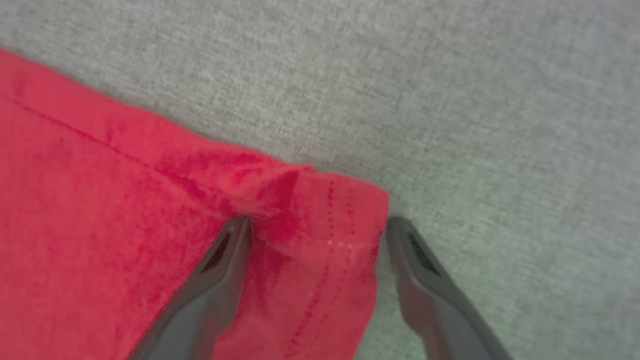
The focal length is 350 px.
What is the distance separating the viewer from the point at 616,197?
10.0 cm

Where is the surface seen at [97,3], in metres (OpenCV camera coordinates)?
(-0.057, -0.045, 0.089)

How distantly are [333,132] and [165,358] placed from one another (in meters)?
0.064

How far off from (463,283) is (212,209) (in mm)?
74

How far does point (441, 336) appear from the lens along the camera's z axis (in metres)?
0.068

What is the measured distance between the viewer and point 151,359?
2.37 inches

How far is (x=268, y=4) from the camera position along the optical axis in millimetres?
92

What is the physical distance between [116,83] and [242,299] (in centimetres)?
6.6

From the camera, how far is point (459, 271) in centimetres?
9.8

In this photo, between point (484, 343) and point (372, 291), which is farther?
point (372, 291)

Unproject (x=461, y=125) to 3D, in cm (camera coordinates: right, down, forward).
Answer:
(3.8, -1.5, 9.6)

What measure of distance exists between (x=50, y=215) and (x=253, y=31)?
0.236 ft

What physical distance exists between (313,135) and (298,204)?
0.061 ft

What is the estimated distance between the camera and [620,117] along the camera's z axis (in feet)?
0.327

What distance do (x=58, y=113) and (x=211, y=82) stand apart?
39mm

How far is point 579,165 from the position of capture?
0.099m

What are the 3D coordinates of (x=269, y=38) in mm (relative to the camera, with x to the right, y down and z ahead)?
(-13, -37, 92)

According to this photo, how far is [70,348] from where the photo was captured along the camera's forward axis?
90 millimetres

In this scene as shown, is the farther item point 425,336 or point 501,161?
point 501,161

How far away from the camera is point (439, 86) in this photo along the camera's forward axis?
9.5 centimetres

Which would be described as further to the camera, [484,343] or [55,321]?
[55,321]
